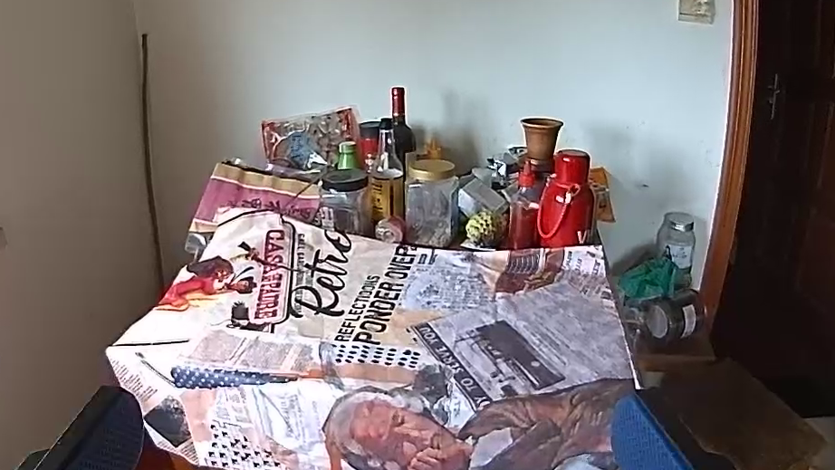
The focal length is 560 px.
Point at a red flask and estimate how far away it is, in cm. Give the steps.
Pixel: (567, 209)
Endpoints: (566, 150), (566, 246)
Apparent size = 246 − 150 = 96 px
Physical size ≈ 17.3 cm
Depth = focal length × physical size / apparent size = 560 × 17.3 / 96 = 100.9 cm
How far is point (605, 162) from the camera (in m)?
1.252
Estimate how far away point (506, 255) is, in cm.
102.8
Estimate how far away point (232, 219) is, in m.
1.078
